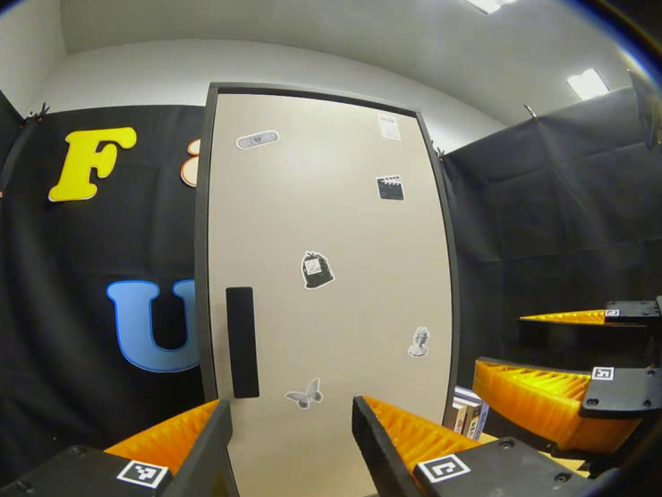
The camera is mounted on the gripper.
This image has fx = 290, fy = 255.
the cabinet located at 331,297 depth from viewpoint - 36 cm
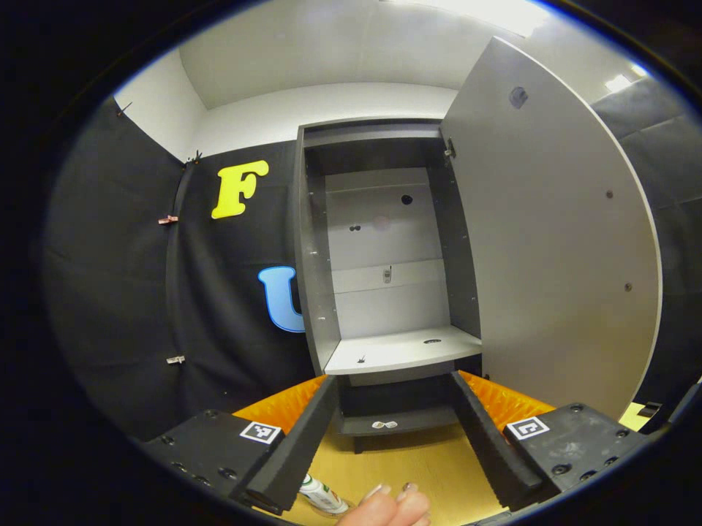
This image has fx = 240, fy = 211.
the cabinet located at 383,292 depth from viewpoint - 73 cm
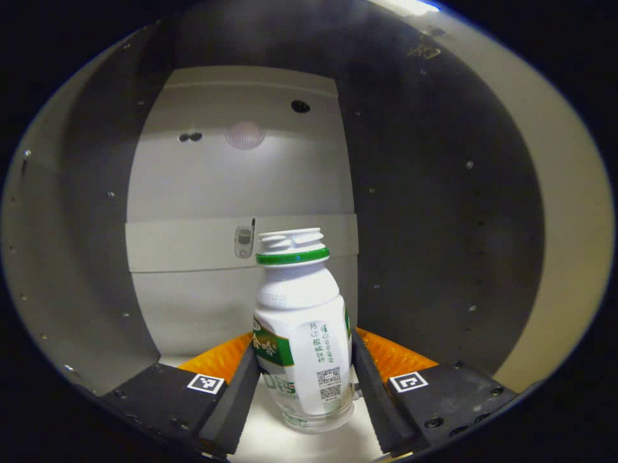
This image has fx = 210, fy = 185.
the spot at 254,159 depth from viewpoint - 28 cm
